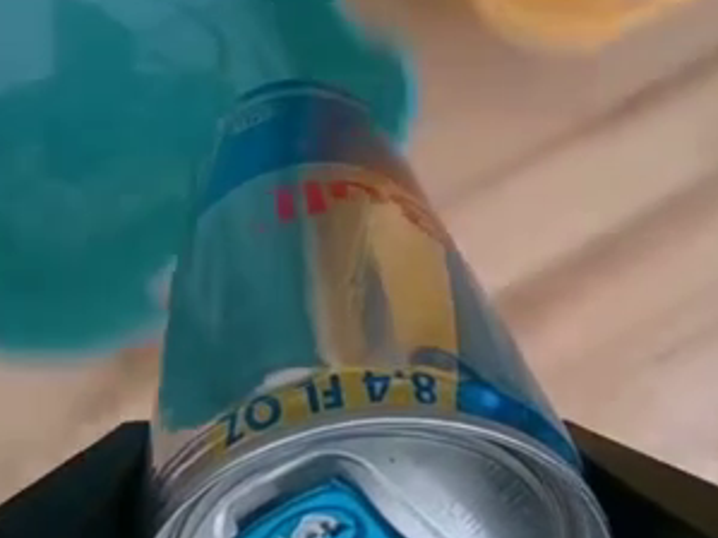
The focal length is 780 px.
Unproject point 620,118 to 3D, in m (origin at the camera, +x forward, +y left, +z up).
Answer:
(0.331, -0.104, 0.060)

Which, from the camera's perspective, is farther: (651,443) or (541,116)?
(651,443)

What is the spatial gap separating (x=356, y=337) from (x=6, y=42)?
0.720 ft

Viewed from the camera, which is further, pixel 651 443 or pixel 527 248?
pixel 651 443

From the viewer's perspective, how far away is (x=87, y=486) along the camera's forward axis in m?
0.08

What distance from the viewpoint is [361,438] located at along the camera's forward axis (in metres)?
0.07

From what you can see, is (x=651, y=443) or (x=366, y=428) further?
(x=651, y=443)

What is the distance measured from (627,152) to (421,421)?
287 millimetres

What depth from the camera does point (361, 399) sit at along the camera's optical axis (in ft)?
0.25

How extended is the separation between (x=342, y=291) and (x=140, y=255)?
7.94 inches

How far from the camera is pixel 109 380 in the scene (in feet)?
0.95

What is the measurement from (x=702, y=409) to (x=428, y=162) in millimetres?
189

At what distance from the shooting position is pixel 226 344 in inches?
3.51

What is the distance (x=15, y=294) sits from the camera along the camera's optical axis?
235mm

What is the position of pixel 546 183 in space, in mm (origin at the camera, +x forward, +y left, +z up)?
(328, -75, 34)

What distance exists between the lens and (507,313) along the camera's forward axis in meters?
0.34

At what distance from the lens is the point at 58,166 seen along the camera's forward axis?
0.27m

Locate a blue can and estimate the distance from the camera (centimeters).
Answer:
[344, 407], 7.5 centimeters
